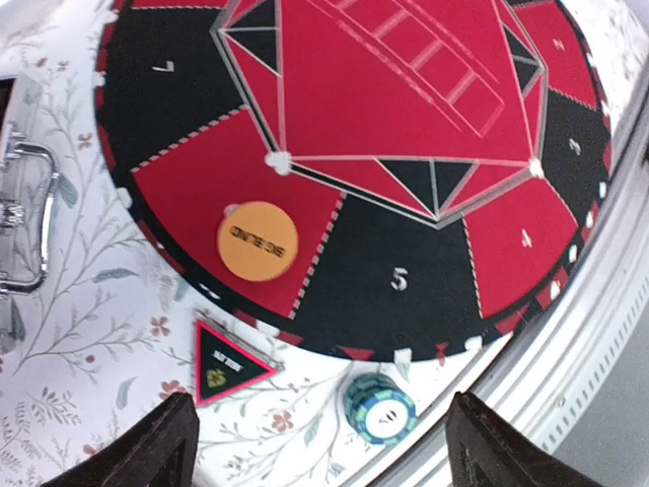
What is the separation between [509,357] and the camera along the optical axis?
242 millimetres

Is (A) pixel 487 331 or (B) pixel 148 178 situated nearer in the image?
(B) pixel 148 178

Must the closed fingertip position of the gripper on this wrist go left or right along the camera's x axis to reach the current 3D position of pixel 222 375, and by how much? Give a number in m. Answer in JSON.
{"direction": "left", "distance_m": 0.062}

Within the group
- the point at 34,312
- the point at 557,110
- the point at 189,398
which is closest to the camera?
the point at 189,398

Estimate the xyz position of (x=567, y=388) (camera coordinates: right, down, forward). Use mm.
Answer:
(230, 140, 247)

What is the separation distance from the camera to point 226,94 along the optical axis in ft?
0.694

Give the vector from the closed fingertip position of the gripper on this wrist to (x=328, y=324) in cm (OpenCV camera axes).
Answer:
(0.4, 0.2, 12.3)

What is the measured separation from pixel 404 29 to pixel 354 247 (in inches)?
6.89

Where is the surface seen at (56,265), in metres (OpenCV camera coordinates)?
(-0.185, 0.018, 0.192)

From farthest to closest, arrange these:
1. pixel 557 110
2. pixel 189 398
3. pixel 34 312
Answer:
1. pixel 557 110
2. pixel 34 312
3. pixel 189 398

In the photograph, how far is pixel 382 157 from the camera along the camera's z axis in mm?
225

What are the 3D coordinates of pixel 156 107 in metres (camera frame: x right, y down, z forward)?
(-0.111, -0.089, 0.204)

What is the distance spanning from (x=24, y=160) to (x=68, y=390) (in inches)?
6.79

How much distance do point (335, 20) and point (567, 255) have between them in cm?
27.3

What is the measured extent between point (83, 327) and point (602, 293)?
442 millimetres

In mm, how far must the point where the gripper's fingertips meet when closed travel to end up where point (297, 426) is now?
143

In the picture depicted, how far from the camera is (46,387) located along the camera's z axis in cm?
18.6

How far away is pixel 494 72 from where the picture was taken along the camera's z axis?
244 millimetres

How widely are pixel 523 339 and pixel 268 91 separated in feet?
0.895

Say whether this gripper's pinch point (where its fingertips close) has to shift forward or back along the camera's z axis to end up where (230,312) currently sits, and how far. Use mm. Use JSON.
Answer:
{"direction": "forward", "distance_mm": 114}

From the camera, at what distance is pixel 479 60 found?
0.242 m

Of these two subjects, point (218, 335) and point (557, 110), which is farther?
point (557, 110)

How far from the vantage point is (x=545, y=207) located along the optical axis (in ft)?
0.806

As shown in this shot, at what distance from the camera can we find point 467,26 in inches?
9.55

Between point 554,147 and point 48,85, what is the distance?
42.4 cm

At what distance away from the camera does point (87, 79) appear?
19.8 cm
